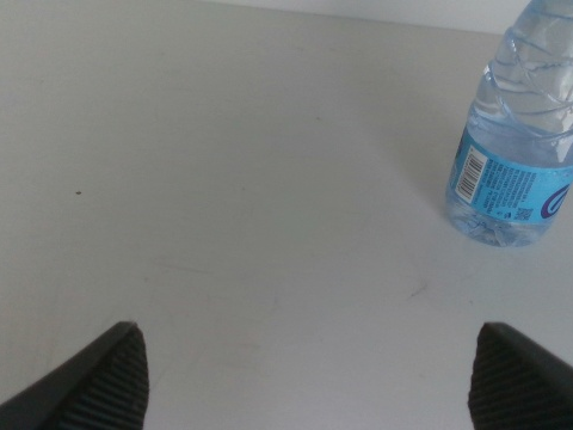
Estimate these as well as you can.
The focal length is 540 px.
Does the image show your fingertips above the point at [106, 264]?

No.

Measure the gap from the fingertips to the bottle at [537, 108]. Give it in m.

0.204 meters.

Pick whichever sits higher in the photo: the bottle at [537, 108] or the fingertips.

The bottle at [537, 108].

